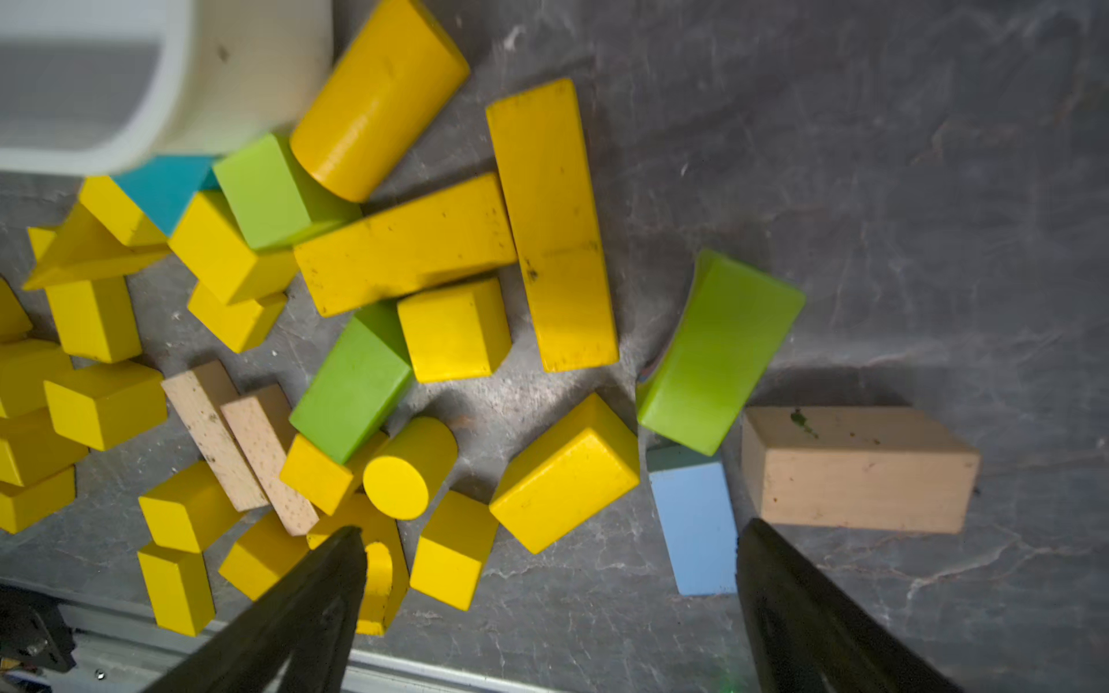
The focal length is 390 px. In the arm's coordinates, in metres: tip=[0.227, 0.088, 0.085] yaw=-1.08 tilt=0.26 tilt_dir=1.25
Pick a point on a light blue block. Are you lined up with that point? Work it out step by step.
Light blue block: at (695, 522)
Going straight down, the gripper lands at: (573, 441)
Gap right in the picture ≈ 0.050 m
Gap up in the picture ≈ -0.038 m
Picture right, in the arm's axes = (cos(yaw), sin(yaw)) = (cos(-1.08), sin(-1.08)) = (0.471, -0.882)
Picture up, in the arm's axes = (-sin(yaw), cos(yaw)) = (0.882, 0.471)
Move = gap right × picture right + gap up × picture up = 0.050 × (0.471, -0.882) + (-0.038) × (0.882, 0.471) = (-0.010, -0.062) m
Target = tip + move = (0.227, 0.088) + (-0.010, -0.062) = (0.217, 0.026) m
Length of the move = √((-0.010)² + (-0.062)²) = 0.063 m
Lined up (within 0.02 m)? 0.063 ≥ 0.02, so no
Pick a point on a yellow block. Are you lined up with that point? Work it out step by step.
Yellow block: at (564, 474)
Going straight down, the gripper lands at: (573, 441)
Gap right in the picture ≈ -0.003 m
Gap up in the picture ≈ -0.014 m
Picture right, in the arm's axes = (cos(yaw), sin(yaw)) = (cos(-1.08), sin(-1.08)) = (0.471, -0.882)
Picture up, in the arm's axes = (-sin(yaw), cos(yaw)) = (0.882, 0.471)
Move = gap right × picture right + gap up × picture up = -0.003 × (0.471, -0.882) + (-0.014) × (0.882, 0.471) = (-0.014, -0.004) m
Target = tip + move = (0.227, 0.088) + (-0.014, -0.004) = (0.213, 0.084) m
Length of the move = √((-0.014)² + (-0.004)²) = 0.015 m
Lined up (within 0.02 m)? 0.015 < 0.02, so yes
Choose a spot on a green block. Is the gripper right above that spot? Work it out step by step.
Green block: at (720, 354)
Going straight down, the gripper lands at: (573, 441)
Gap right in the picture ≈ 0.047 m
Gap up in the picture ≈ 0.035 m
Picture right, in the arm's axes = (cos(yaw), sin(yaw)) = (cos(-1.08), sin(-1.08)) = (0.471, -0.882)
Picture up, in the arm's axes = (-sin(yaw), cos(yaw)) = (0.882, 0.471)
Move = gap right × picture right + gap up × picture up = 0.047 × (0.471, -0.882) + 0.035 × (0.882, 0.471) = (0.053, -0.025) m
Target = tip + move = (0.227, 0.088) + (0.053, -0.025) = (0.280, 0.063) m
Length of the move = √(0.053² + (-0.025)²) = 0.059 m
Lined up (within 0.02 m)? 0.059 ≥ 0.02, so no
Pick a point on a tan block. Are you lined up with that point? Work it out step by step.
Tan block: at (859, 468)
Going straight down, the gripper lands at: (573, 441)
Gap right in the picture ≈ 0.094 m
Gap up in the picture ≈ 0.002 m
Picture right, in the arm's axes = (cos(yaw), sin(yaw)) = (cos(-1.08), sin(-1.08)) = (0.471, -0.882)
Picture up, in the arm's axes = (-sin(yaw), cos(yaw)) = (0.882, 0.471)
Move = gap right × picture right + gap up × picture up = 0.094 × (0.471, -0.882) + 0.002 × (0.882, 0.471) = (0.046, -0.082) m
Target = tip + move = (0.227, 0.088) + (0.046, -0.082) = (0.273, 0.006) m
Length of the move = √(0.046² + (-0.082)²) = 0.094 m
Lined up (within 0.02 m)? 0.094 ≥ 0.02, so no
